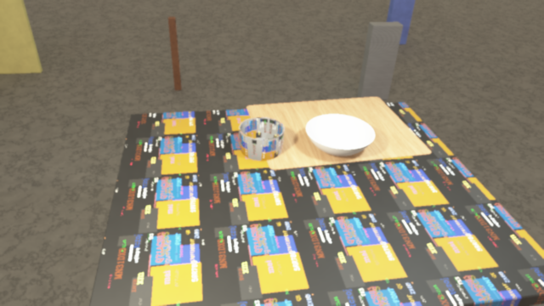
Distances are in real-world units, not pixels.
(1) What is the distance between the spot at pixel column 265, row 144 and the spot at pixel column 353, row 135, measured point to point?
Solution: Roughly 0.259 m
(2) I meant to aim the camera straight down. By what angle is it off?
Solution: Roughly 57°
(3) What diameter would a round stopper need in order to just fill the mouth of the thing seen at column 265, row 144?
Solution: Roughly 0.107 m
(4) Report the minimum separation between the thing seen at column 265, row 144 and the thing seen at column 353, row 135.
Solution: Roughly 0.057 m
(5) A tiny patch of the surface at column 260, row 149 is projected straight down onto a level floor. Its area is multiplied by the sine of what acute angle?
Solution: Roughly 2°
